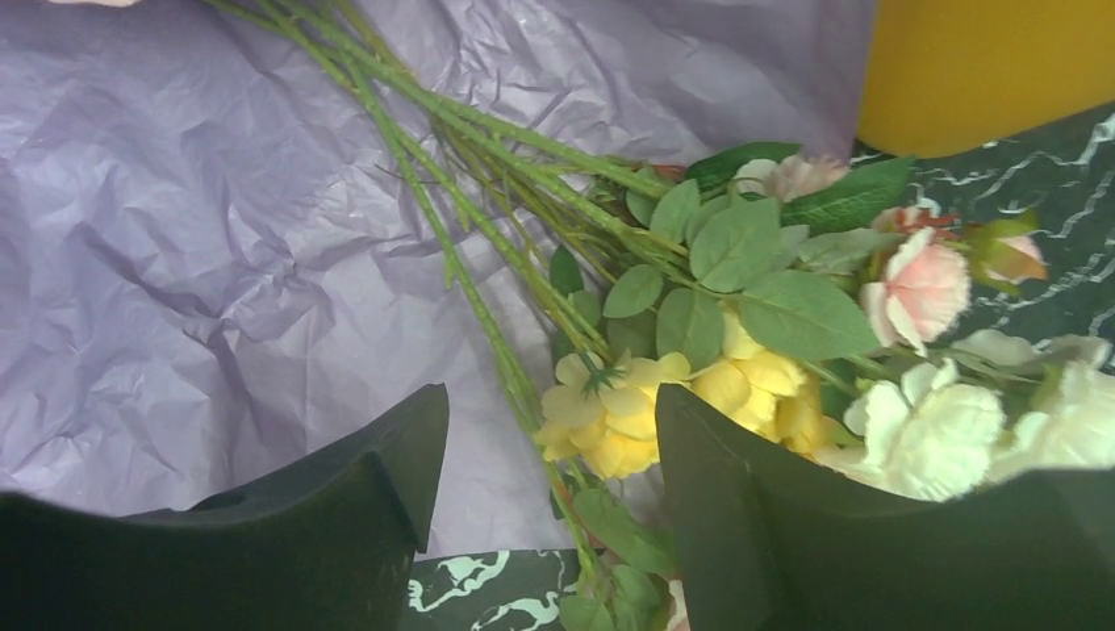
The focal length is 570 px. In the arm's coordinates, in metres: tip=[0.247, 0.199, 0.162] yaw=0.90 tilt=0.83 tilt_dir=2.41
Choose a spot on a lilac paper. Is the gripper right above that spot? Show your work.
Lilac paper: pixel (230, 312)
Spot straight below the gripper: (521, 343)
Error right in the image ≈ -0.139 m
Error up in the image ≈ 0.017 m
Image right, in the arm's axes = (cos(yaw), sin(yaw)) = (cos(0.90), sin(0.90)) = (0.622, 0.783)
Image up, in the arm's axes = (-sin(yaw), cos(yaw)) = (-0.783, 0.622)
Move = error right × image right + error up × image up = -0.139 × (0.622, 0.783) + 0.017 × (-0.783, 0.622) = (-0.100, -0.098) m
New position = tip + move = (0.247, 0.199) + (-0.100, -0.098) = (0.147, 0.101) m
Distance to move = √((-0.100)² + (-0.098)²) = 0.140 m
Lined up (within 0.02 m)? 0.140 ≥ 0.02, so no
